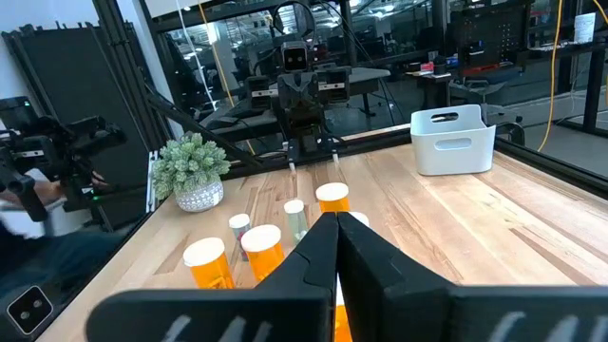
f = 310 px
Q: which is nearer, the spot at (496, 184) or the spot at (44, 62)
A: the spot at (496, 184)
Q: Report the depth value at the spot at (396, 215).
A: 46.5 centimeters
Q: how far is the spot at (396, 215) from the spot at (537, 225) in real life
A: 17.4 centimeters
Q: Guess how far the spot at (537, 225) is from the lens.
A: 38.1 centimeters
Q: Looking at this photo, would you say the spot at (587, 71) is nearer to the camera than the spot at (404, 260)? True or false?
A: false
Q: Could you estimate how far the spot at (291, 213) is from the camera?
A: 41.8 centimeters
